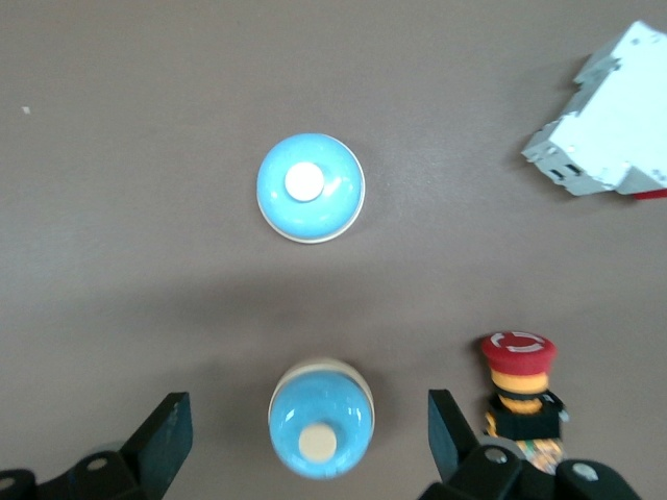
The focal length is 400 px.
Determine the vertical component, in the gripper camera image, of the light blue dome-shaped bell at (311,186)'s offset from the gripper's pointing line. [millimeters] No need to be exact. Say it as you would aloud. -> Up: eighty-seven millimetres.
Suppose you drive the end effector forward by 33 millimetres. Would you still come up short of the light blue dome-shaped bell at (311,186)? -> Yes.
